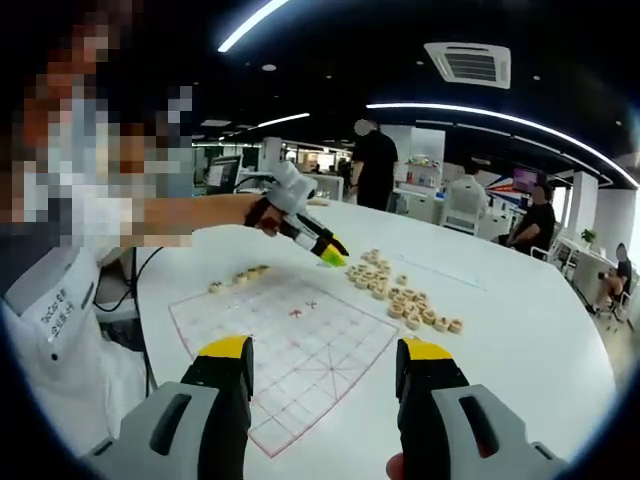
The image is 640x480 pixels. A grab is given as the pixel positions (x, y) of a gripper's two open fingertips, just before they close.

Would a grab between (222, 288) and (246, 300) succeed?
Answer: No

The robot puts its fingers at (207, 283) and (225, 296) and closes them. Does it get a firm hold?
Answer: Yes

